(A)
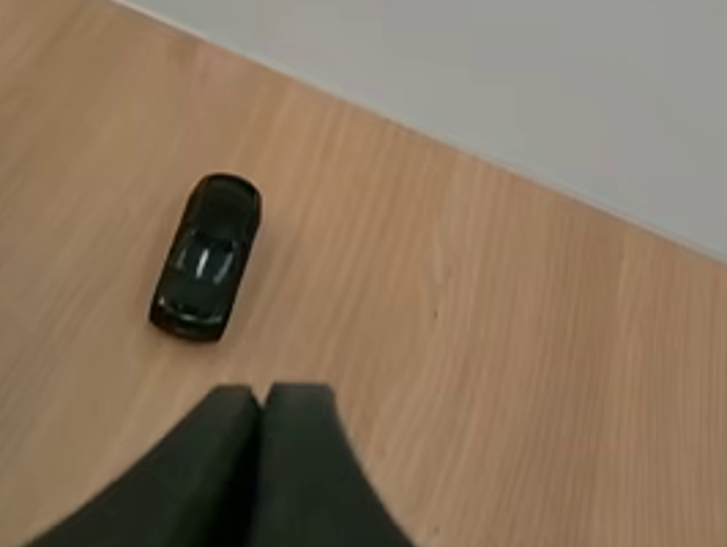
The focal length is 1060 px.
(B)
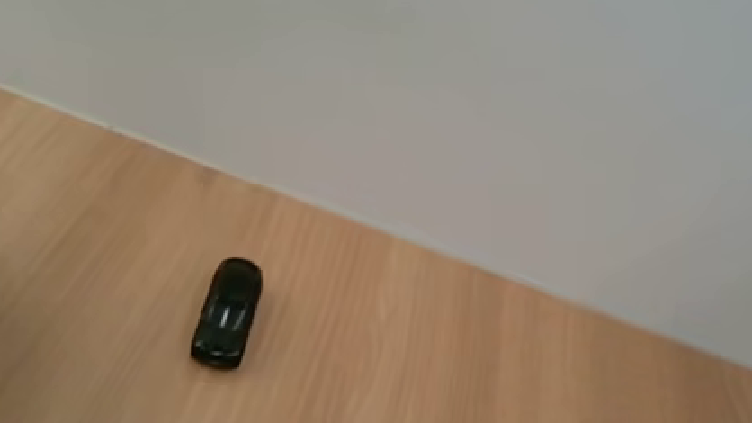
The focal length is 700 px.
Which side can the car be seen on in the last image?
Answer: left
